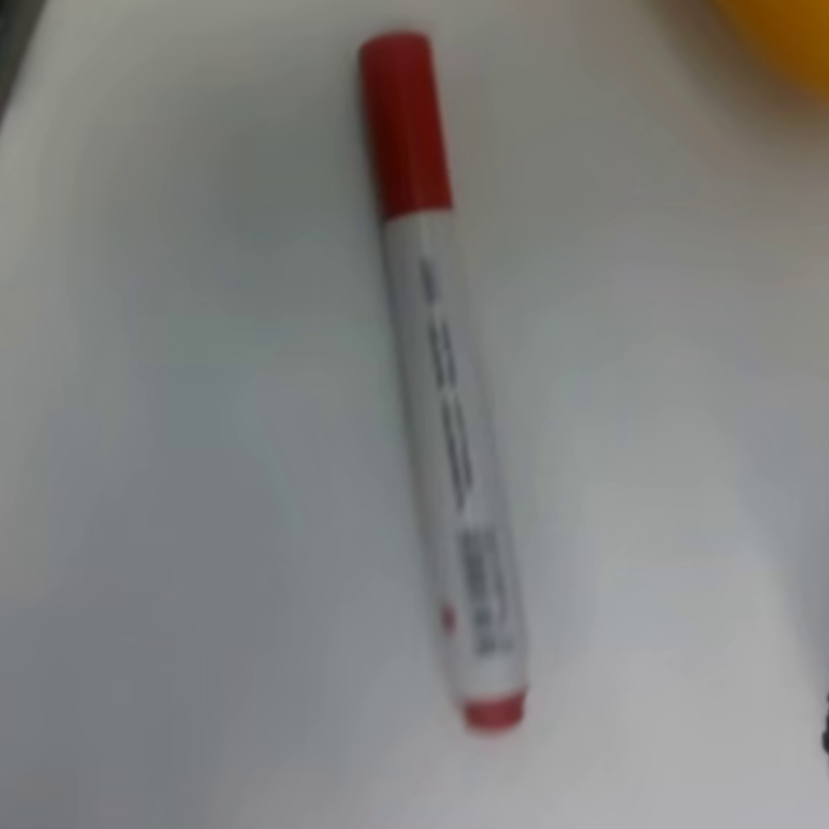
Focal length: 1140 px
(1) How far is the marker pen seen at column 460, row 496 from my fingertips?
Solution: About 11.7 cm
